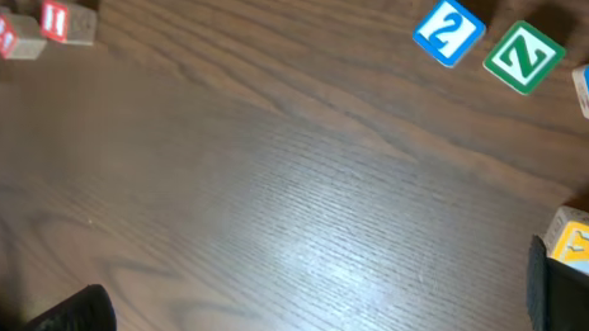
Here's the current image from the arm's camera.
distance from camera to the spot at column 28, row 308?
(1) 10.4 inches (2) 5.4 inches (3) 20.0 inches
(3)
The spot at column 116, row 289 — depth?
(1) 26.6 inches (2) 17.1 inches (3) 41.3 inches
(2)
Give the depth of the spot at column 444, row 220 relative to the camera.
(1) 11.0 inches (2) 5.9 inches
(1)
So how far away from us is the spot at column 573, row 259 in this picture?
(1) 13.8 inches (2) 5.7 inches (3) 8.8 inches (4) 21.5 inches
(3)
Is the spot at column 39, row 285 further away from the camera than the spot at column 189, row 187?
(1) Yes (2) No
(1)
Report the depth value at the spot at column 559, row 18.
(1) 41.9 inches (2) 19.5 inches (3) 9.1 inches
(3)
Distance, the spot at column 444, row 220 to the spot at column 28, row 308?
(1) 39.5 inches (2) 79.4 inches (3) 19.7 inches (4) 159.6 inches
(3)
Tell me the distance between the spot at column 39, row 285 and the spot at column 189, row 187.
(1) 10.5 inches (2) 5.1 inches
(1)
